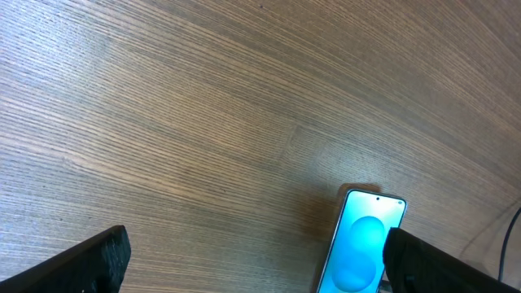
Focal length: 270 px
How far do the fingertips need to slide left or right to match up with the phone @ (373, 211)?
Options: left by 125 millimetres | right by 125 millimetres
-> right by 125 millimetres
Along the approach direction, how far is the phone @ (373, 211) past the fingertips?
Options: 289 millimetres | 161 millimetres
-> 161 millimetres
